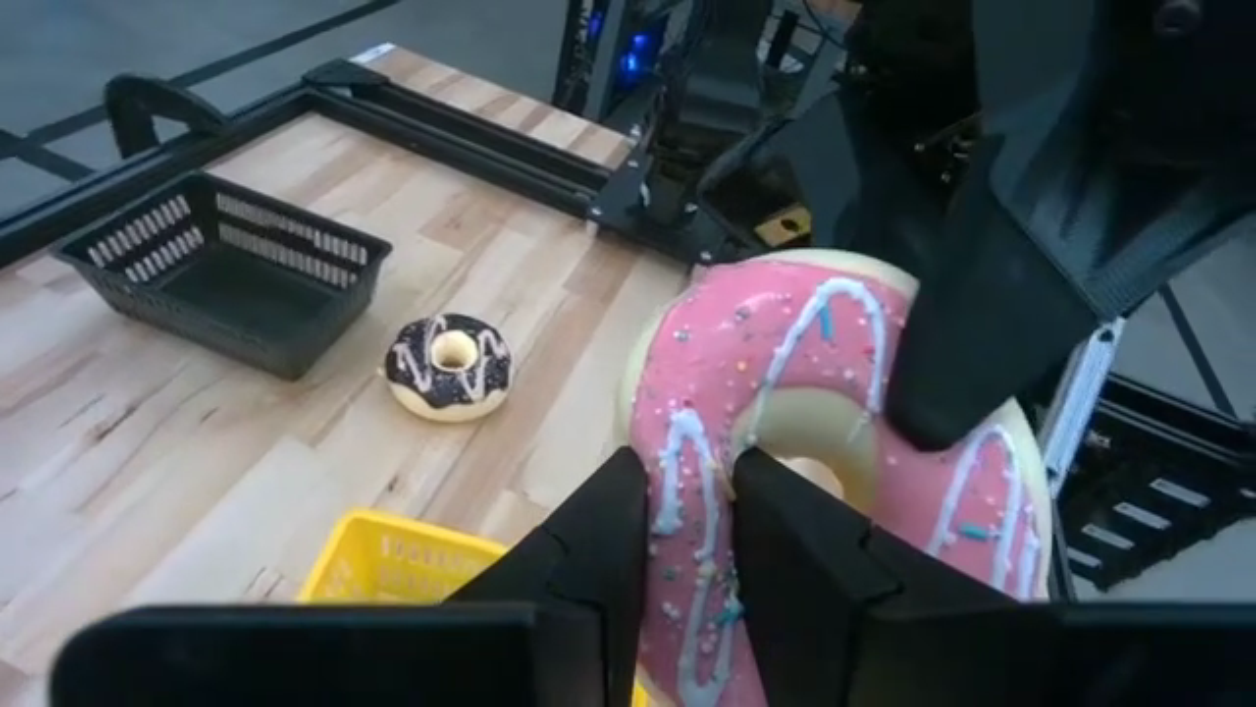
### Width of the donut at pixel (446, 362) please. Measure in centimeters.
8

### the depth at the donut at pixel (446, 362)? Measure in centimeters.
42

